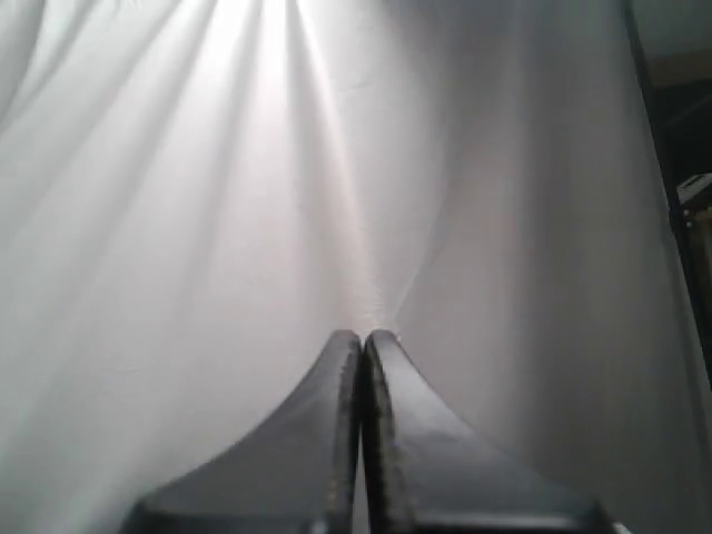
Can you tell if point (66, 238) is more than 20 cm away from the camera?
yes

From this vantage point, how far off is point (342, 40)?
roughly 58.9 cm

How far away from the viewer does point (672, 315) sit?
roughly 80.9 cm

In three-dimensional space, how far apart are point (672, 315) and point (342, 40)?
roughly 61.6 cm

